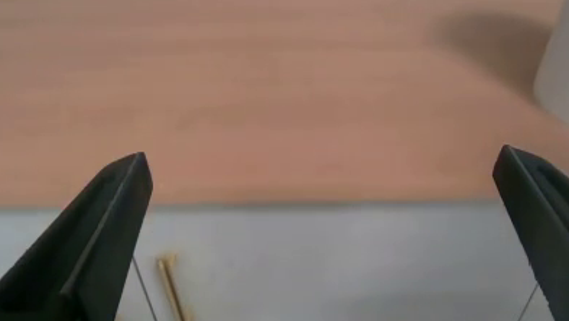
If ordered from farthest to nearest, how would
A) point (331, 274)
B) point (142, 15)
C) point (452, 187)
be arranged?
point (142, 15) > point (331, 274) > point (452, 187)

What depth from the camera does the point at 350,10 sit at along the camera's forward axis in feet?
2.25

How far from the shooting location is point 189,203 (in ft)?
1.20

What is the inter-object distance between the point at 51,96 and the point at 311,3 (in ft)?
1.30

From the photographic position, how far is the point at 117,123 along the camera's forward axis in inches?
17.19

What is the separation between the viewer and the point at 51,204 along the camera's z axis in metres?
0.36

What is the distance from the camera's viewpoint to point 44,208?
1.190 feet

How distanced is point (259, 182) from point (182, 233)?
92 mm

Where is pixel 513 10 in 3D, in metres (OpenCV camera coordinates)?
(0.330, -0.215, 0.677)

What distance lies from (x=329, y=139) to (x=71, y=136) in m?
0.23

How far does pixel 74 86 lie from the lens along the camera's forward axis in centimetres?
49.8

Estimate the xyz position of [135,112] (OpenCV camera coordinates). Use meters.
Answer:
(-0.144, -0.046, 0.453)

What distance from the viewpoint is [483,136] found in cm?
41.5

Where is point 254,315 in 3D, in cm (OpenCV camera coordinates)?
(-3.2, 16.8, 49.6)

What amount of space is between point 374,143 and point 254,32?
0.937 feet

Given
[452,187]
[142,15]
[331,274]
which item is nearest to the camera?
[452,187]

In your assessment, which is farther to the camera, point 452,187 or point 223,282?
point 223,282

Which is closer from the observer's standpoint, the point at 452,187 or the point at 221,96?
the point at 452,187

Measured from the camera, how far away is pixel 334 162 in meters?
0.39

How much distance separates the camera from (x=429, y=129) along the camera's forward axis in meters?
0.42

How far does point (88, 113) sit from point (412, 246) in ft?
1.09

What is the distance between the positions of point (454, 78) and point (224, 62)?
256 mm
